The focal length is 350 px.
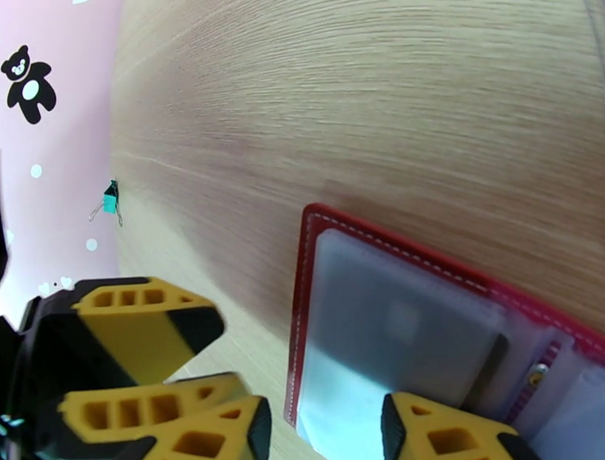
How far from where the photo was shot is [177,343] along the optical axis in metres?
0.134

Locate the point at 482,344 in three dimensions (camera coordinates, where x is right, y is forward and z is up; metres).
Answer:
(0.042, 0.069, -0.027)

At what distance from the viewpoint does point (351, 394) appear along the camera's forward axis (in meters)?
0.104

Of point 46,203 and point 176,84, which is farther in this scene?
point 46,203

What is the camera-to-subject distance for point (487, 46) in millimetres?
59

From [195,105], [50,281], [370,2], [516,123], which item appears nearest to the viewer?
[516,123]

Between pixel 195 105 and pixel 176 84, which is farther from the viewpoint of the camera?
pixel 176 84

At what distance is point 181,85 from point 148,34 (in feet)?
0.413

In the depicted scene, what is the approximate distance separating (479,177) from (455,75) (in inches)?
0.97

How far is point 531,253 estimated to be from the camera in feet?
0.201

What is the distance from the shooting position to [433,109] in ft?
0.243

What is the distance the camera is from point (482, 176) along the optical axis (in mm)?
68

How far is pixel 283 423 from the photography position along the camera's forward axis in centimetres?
15.9

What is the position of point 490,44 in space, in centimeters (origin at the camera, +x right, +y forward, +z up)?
(4.1, 5.8, 4.2)

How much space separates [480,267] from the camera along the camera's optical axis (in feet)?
0.235

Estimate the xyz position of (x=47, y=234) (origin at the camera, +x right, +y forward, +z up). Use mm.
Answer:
(-443, 461, -3)

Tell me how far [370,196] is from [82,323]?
120 mm

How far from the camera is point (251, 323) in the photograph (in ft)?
0.529

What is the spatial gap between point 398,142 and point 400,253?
29 mm

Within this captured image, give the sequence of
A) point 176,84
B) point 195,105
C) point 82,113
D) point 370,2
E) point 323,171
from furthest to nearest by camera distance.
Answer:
1. point 82,113
2. point 176,84
3. point 195,105
4. point 323,171
5. point 370,2

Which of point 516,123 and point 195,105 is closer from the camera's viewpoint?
point 516,123

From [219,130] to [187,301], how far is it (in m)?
0.080

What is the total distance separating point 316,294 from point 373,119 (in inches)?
2.23
